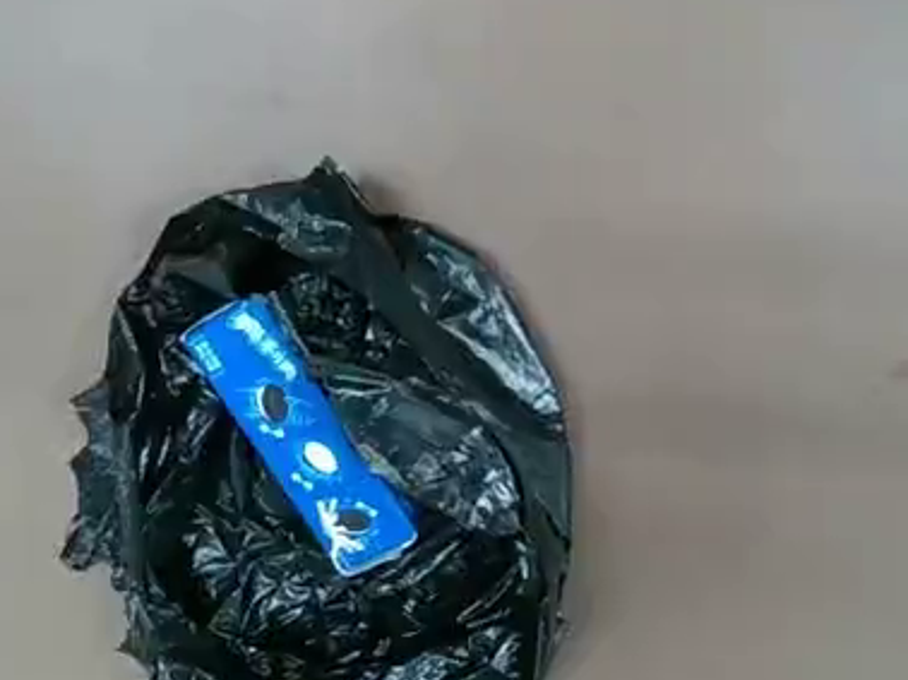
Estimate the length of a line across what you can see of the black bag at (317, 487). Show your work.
Physical size: about 32.5 cm
Opposite edges: (109, 354), (555, 641)
Apparent size = sqrt((555 - 109)^2 + (641 - 354)^2) = 530 px
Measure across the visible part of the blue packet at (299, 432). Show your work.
Physical size: about 17.7 cm
Opposite edges: (216, 310), (385, 558)
Apparent size = sqrt((385 - 216)^2 + (558 - 310)^2) = 300 px
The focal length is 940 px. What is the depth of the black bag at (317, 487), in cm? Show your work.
Distance = focal length * physical size / apparent size = 940 * 32.5 / 530 = 57.6 cm
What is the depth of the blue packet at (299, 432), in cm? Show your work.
Distance = focal length * physical size / apparent size = 940 * 17.7 / 300 = 55.5 cm
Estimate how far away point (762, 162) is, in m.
0.565
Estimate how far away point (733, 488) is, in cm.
62.5
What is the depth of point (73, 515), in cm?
62.6
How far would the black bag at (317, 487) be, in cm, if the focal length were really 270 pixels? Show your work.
Distance = focal length * physical size / apparent size = 270 * 32.5 / 530 = 16.6 cm
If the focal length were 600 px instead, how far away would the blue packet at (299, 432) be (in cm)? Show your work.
Distance = focal length * physical size / apparent size = 600 * 17.7 / 300 = 35.4 cm
